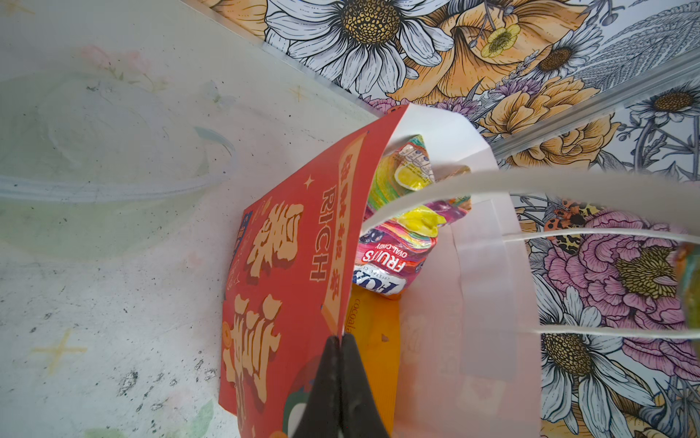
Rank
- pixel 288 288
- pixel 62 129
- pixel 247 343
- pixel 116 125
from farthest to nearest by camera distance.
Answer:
pixel 116 125, pixel 62 129, pixel 247 343, pixel 288 288

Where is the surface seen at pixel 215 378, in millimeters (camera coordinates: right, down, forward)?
(-138, 172, 269)

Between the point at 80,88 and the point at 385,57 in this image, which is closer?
the point at 80,88

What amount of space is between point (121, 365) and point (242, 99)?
1.110ft

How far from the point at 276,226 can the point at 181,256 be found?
7.09 inches

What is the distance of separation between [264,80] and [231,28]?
93 millimetres

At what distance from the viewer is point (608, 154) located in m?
0.582

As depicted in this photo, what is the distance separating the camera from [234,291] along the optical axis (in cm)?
21.9

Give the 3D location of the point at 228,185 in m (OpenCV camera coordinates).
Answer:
(-0.153, -0.032, 0.333)

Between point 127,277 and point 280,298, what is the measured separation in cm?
21.6

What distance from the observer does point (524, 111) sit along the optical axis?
642 mm

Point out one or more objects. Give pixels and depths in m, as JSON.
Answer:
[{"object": "red wall", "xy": [288, 265], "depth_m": 0.137}]

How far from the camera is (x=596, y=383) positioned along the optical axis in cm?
53.4

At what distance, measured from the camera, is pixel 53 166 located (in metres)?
0.237

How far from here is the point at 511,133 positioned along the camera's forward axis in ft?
2.370

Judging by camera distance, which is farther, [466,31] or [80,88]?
[466,31]

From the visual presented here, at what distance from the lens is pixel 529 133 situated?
698 millimetres

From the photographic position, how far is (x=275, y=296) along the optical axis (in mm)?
139
